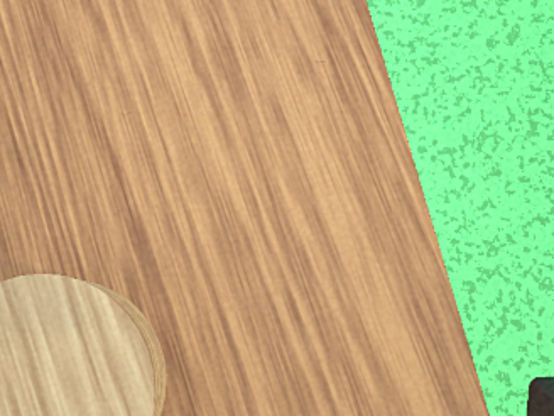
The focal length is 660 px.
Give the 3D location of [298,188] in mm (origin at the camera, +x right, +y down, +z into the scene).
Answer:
(6, -6, 191)

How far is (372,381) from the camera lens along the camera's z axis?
0.606ft

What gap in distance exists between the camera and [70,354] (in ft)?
0.50

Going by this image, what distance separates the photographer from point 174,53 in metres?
0.20

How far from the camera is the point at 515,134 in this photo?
19.8 cm

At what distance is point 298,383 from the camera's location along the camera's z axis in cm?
18.3

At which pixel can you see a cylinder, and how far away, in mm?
[41, 396], 149 mm

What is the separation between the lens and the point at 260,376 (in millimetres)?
183

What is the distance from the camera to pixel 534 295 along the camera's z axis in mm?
191

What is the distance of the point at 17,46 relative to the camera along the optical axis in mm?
192
